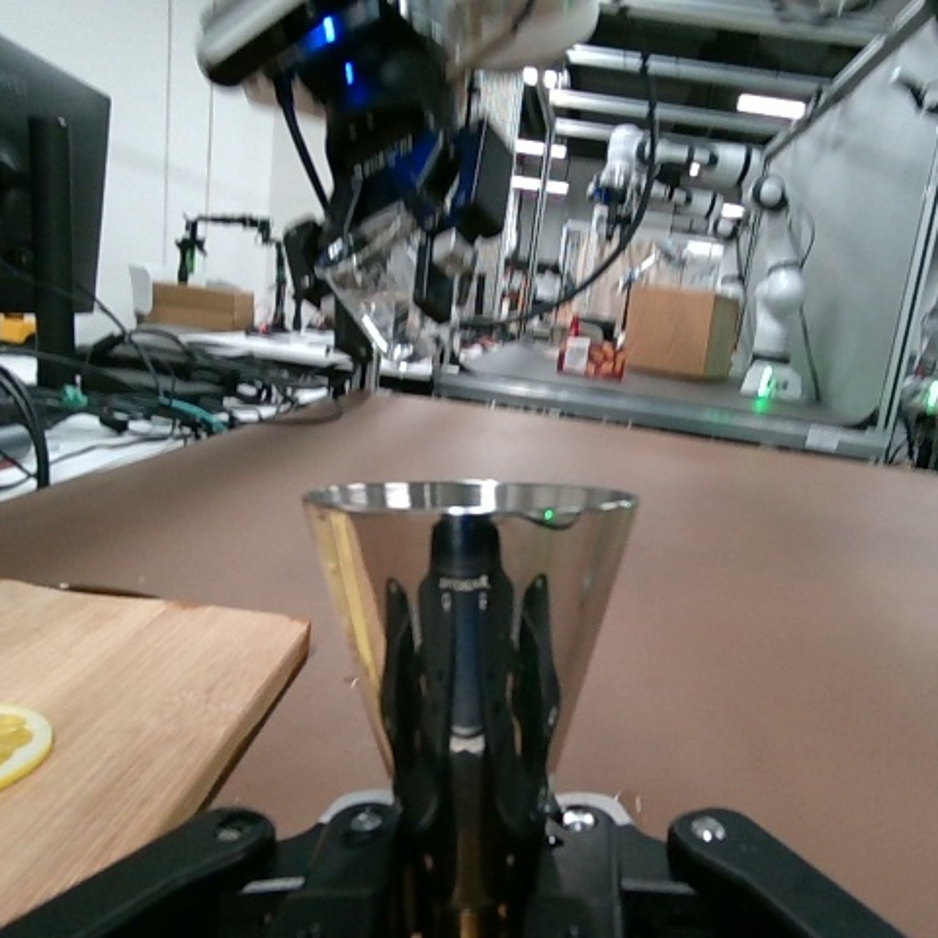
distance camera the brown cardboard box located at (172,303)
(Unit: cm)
236.1
